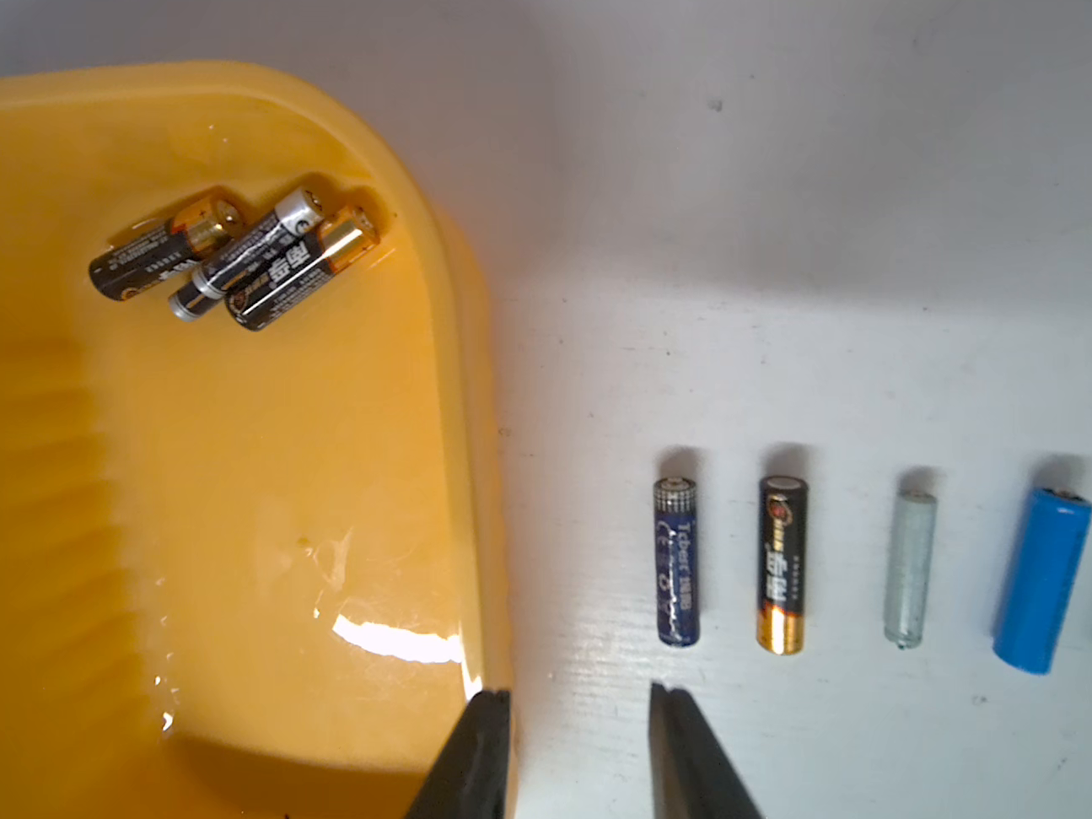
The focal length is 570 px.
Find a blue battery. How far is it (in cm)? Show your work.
Pixel: (1057, 514)
Edge pixels: (1017, 668), (1065, 492)
Apparent size = √((1065 - 1017)² + (668 - 492)²) = 182 px
Physical size ≈ 5.0 cm
Depth = focal length · physical size / apparent size = 570 · 5.0 / 182 = 15.7 cm
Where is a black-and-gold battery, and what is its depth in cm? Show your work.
Pixel: (782, 496)
Edge pixels: (778, 654), (784, 476)
Apparent size = √((784 - 778)² + (654 - 476)²) = 178 px
Physical size ≈ 5.1 cm
Depth = focal length · physical size / apparent size = 570 · 5.1 / 178 = 16.3 cm
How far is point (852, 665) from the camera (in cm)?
18.2
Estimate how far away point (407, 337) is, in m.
0.180
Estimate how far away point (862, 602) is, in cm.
17.8
